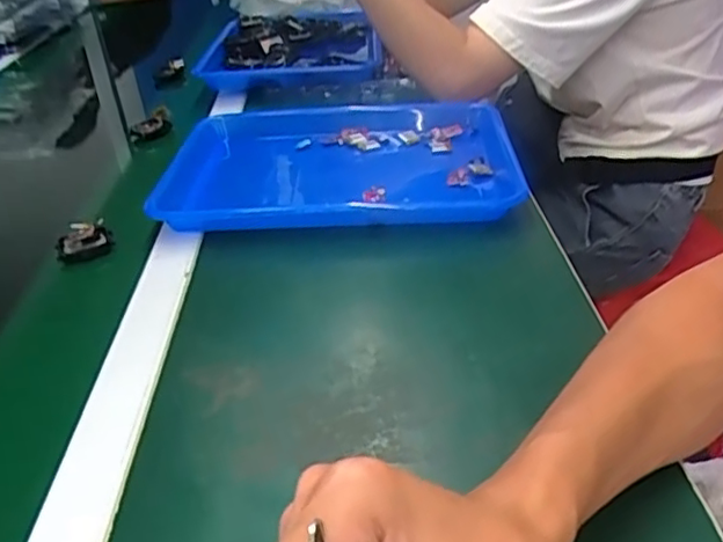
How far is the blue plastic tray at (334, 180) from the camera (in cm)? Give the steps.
Edges: (144, 204), (527, 187)
Real size ≈ 38.6 cm
Size in the image = √((527 − 144)² + (204 − 187)²) = 383 px
Focal length ≈ 690 px
Depth = focal length × real size ÷ size in the image = 690 × 38.6 ÷ 383 = 69.5 cm
